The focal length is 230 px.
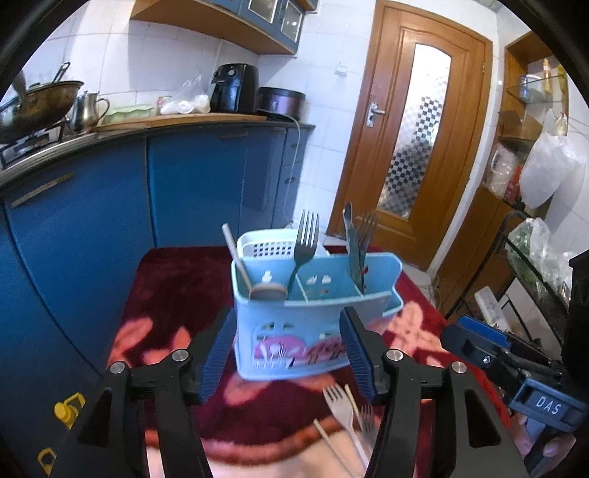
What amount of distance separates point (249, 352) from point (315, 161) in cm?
152.3

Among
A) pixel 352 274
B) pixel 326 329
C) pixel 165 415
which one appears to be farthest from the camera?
pixel 352 274

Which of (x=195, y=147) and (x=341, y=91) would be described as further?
(x=341, y=91)

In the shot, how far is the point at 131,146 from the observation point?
0.39 metres

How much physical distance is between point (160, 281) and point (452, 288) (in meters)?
1.43

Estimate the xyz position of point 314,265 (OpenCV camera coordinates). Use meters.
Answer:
(0.025, 0.015, 0.240)

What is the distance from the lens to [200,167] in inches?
25.46

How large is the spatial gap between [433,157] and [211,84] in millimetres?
1372

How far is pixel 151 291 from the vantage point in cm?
32.3

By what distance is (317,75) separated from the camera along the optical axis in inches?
47.10

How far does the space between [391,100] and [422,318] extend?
1.39m

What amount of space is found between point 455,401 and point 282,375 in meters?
0.23

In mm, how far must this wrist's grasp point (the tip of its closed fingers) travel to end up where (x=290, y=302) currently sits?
46

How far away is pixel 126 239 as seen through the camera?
47.2cm

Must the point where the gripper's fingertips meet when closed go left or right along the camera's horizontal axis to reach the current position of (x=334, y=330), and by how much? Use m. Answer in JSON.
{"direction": "right", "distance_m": 0.043}

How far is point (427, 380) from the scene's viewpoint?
60 millimetres

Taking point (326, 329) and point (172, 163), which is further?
point (172, 163)

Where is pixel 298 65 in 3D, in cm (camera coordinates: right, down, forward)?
(5.7, -129.9, 119.2)

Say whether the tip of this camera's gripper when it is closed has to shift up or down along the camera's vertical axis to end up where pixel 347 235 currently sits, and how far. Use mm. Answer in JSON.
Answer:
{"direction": "up", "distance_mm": 52}

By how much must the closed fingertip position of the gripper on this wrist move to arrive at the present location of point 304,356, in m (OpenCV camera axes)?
(0.016, 0.079, 0.098)

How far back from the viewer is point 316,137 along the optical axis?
4.697ft

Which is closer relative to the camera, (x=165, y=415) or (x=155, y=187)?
(x=165, y=415)

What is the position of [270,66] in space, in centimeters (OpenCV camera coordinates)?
(-14.7, -136.1, 124.8)

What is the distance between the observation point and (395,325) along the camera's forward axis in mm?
344

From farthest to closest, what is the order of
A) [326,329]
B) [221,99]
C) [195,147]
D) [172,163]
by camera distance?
1. [221,99]
2. [195,147]
3. [172,163]
4. [326,329]

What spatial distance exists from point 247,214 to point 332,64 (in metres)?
1.18

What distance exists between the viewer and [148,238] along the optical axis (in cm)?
54.9
